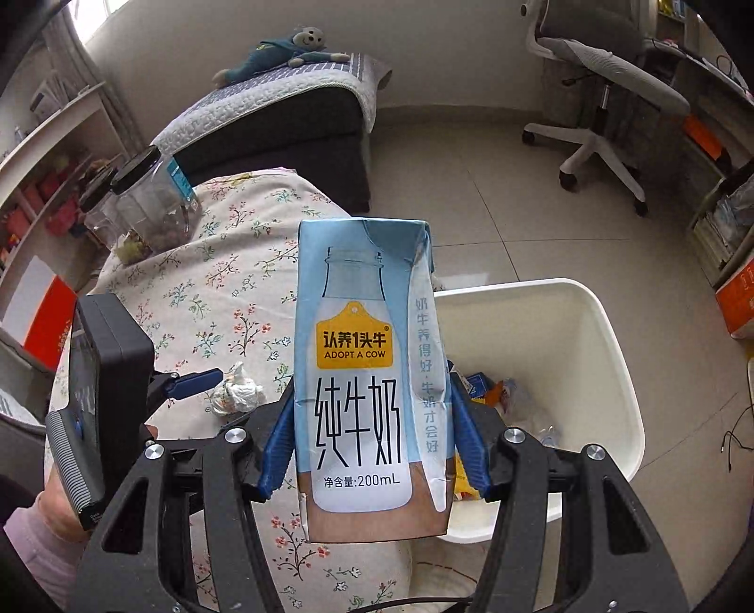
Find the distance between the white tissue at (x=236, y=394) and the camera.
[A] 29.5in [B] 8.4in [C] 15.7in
B

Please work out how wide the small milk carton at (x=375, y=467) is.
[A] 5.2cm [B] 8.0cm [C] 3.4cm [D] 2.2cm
A

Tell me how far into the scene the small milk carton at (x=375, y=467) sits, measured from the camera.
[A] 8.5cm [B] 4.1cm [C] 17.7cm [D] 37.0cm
A

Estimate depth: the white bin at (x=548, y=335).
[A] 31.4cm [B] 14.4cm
A

